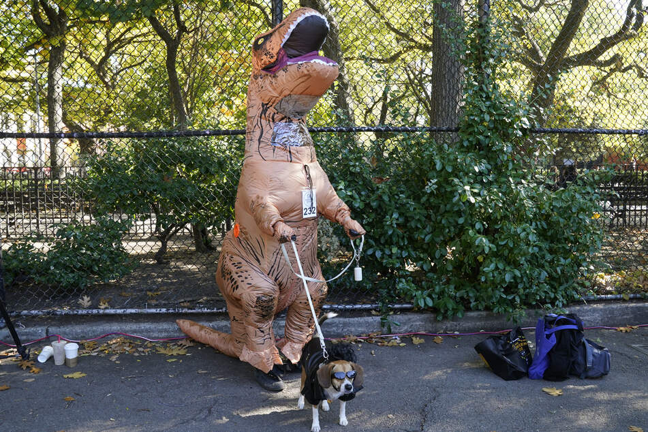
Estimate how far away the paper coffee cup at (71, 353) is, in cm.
401.6
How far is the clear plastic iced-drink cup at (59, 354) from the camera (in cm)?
407.6
